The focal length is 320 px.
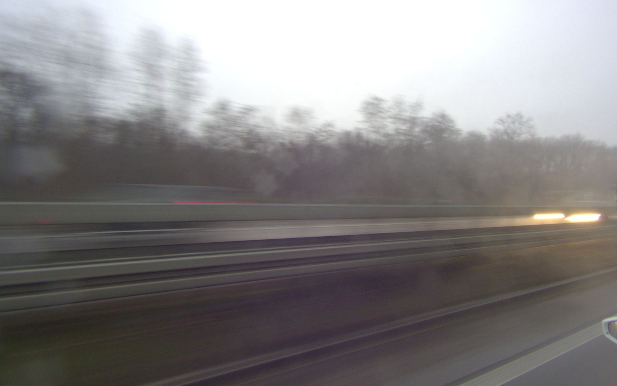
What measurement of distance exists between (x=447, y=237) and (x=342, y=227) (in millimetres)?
1963

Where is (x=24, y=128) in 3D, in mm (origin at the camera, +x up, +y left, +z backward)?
(9073, 40579, -44921)

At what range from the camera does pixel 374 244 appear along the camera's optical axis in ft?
14.5

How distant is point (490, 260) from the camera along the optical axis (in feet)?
20.4

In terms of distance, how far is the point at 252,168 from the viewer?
113 ft

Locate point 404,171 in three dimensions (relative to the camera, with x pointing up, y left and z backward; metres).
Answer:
(3.49, -14.38, -48.73)

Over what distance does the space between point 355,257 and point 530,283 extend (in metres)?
3.15

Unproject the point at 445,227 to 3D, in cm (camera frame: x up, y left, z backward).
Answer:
(-55, -243, -571)

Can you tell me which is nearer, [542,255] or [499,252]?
[542,255]

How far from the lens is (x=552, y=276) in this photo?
561 centimetres

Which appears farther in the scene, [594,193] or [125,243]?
[594,193]

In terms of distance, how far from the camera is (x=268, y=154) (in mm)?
39693

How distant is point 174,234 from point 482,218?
590 cm

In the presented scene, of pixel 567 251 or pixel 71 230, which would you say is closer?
pixel 71 230

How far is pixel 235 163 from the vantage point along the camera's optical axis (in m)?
33.8

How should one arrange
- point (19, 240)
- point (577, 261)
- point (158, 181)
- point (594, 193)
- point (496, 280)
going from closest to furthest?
point (19, 240)
point (496, 280)
point (577, 261)
point (594, 193)
point (158, 181)

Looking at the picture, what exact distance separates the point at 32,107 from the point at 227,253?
30.6 m

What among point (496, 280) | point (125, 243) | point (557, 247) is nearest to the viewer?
point (125, 243)

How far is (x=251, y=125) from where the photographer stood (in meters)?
34.5

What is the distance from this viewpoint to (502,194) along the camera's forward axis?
623 centimetres

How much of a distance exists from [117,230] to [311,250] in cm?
208

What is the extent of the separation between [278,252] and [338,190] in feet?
116

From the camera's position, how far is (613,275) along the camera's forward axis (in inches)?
253
